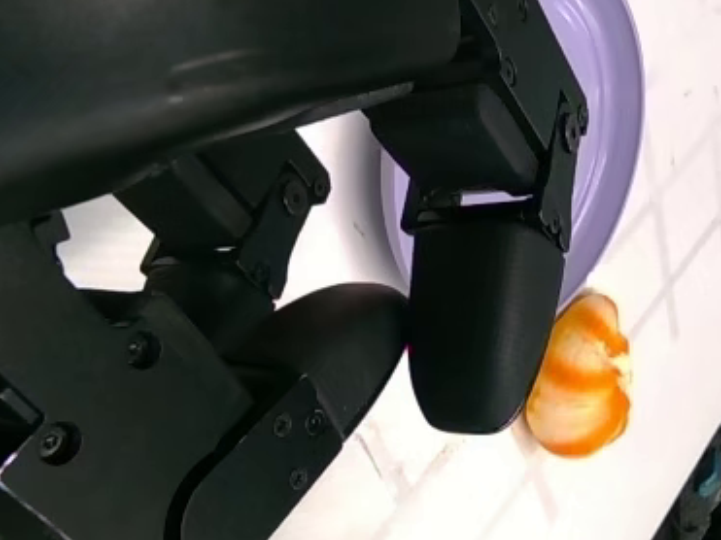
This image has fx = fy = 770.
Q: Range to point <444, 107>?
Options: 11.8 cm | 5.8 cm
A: 11.8 cm
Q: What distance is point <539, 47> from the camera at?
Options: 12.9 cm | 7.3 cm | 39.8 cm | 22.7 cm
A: 12.9 cm
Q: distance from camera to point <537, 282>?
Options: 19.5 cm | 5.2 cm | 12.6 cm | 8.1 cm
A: 12.6 cm
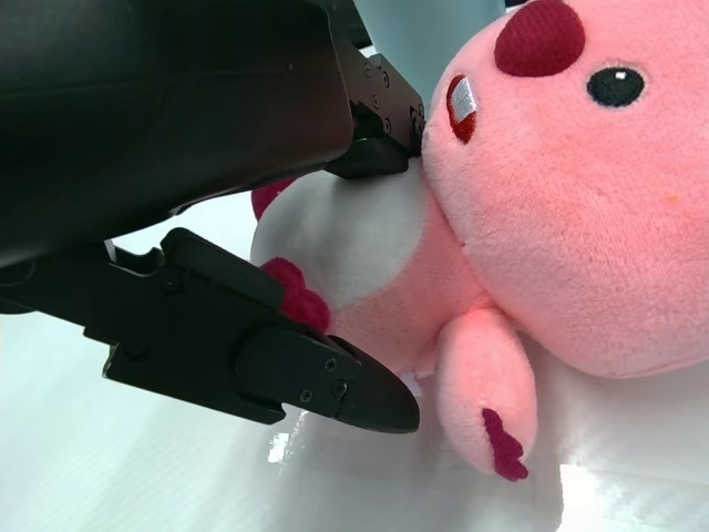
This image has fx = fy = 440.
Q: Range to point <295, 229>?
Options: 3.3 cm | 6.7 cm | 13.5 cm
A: 13.5 cm
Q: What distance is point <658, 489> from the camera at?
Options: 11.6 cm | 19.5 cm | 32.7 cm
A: 11.6 cm
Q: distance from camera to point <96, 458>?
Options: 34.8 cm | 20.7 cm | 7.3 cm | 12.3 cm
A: 20.7 cm
